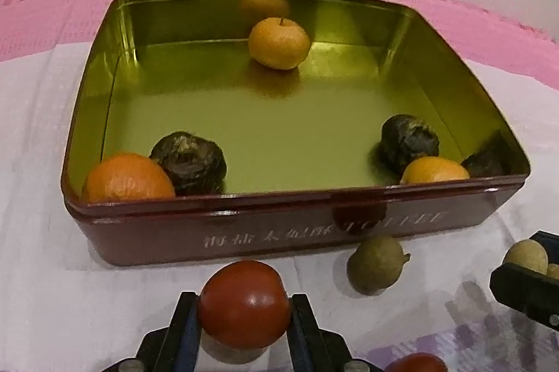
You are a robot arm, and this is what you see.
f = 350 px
Input: I'm about to grab the red tomato near (245, 305). How wide is it?
Options: 1.1 cm | 3.0 cm | 1.8 cm | 0.7 cm
Output: 3.0 cm
Input: In the actual world, the large orange near (126, 176) is how far from the red tomato near (245, 305)?
Options: 42.6 cm | 12.7 cm | 23.2 cm | 6.9 cm
Output: 6.9 cm
Input: Give me the depth of the large orange near (126, 176).
Options: 4.3 cm | 13.2 cm | 7.6 cm
Output: 13.2 cm
